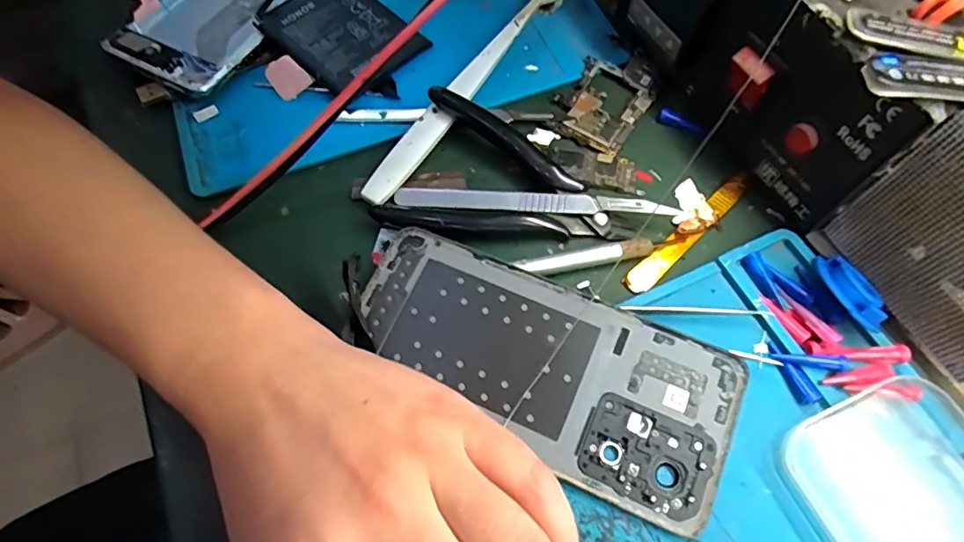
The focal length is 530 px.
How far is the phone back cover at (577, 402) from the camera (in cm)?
21.6
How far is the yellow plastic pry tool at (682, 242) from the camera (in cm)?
25.0
